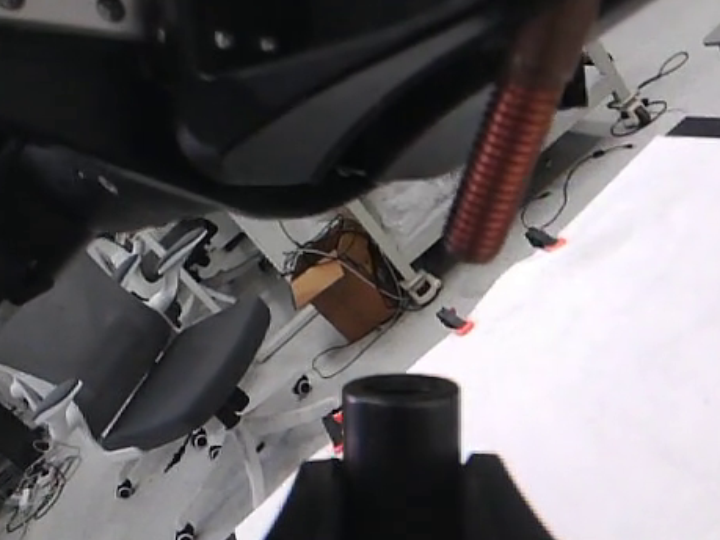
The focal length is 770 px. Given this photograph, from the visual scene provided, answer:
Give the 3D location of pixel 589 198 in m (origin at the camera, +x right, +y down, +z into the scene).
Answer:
(0.702, -0.219, 2.322)

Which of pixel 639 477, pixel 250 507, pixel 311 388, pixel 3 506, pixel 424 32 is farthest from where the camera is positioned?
pixel 3 506

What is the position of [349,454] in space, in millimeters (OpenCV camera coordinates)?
(-1, 25, 106)

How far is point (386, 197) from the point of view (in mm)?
2685

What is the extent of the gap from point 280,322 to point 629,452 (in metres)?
2.654

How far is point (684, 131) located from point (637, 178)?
78 millimetres

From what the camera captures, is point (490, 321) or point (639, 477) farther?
point (490, 321)

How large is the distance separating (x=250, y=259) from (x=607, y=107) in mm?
1811

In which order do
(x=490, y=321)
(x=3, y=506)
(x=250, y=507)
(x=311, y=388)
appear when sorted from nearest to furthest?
1. (x=490, y=321)
2. (x=250, y=507)
3. (x=311, y=388)
4. (x=3, y=506)

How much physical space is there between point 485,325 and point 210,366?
4.958 ft

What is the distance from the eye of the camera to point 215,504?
7.740 ft

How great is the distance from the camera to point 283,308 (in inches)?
125.28

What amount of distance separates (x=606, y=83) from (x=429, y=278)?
85.8cm

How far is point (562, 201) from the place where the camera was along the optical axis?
2420 mm

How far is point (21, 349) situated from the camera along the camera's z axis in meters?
2.207

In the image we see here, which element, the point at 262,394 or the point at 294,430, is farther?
the point at 262,394

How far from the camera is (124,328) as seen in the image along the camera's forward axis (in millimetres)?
2451

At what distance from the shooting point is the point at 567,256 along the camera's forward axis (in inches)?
29.00

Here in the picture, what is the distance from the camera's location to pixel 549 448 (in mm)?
555

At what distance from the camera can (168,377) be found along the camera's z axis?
229.8cm

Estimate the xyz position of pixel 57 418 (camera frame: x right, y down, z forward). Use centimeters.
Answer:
(-85.5, 41.9, 221.0)

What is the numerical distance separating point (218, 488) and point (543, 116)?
2.467m
